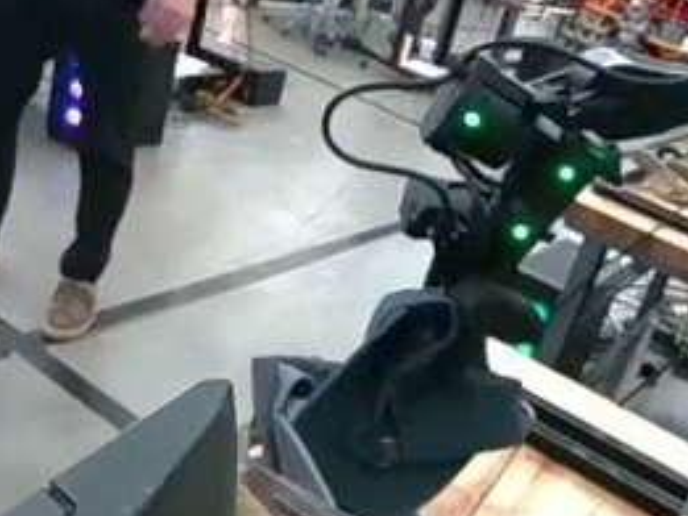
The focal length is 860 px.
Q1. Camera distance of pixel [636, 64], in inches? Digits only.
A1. 24.3

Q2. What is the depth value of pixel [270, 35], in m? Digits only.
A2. 5.844

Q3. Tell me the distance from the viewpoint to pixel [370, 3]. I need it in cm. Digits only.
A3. 556.9

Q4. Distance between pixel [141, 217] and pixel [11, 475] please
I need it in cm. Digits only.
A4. 153.5

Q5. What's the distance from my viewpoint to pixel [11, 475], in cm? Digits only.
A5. 190.0

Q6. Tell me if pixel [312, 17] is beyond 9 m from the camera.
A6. no

